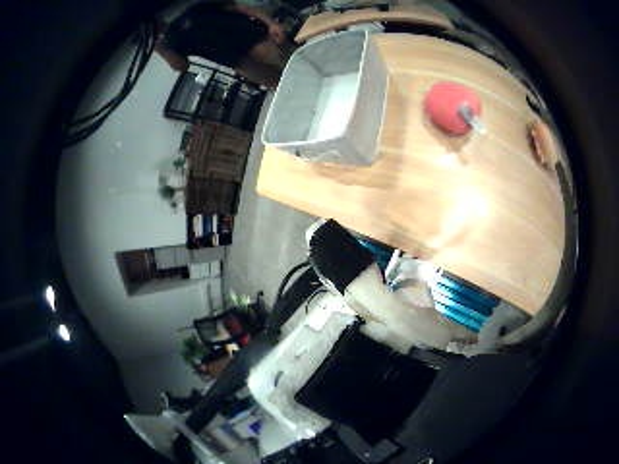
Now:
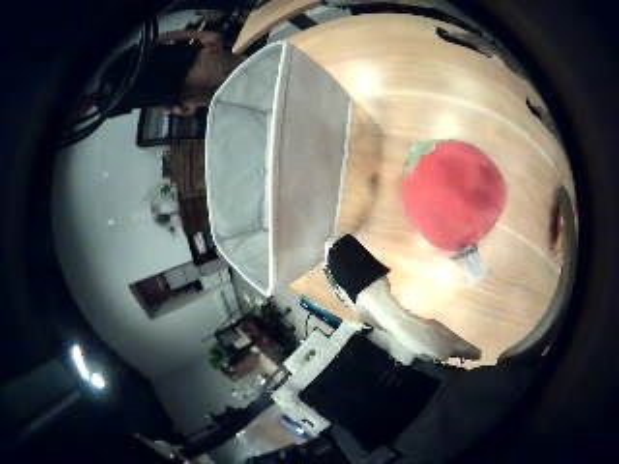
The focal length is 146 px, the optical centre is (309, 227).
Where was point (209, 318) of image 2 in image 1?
[190, 307]
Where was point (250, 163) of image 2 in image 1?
[308, 100]
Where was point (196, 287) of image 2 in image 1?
[183, 274]
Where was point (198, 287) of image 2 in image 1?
[185, 274]
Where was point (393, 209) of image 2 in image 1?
[421, 125]
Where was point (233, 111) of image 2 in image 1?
[306, 64]
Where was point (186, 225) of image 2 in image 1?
[189, 204]
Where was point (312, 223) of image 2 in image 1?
[371, 112]
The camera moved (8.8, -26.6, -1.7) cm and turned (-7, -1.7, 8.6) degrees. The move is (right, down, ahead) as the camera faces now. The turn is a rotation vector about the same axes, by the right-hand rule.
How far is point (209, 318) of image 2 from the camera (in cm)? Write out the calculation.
Match in image 1: (190, 307)
Lens distortion: too large to triangulate
Depth ~ 274.0 cm
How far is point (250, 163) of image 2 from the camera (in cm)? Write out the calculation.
Match in image 1: (308, 100)
Lens distortion: too large to triangulate
Depth ~ 32.2 cm
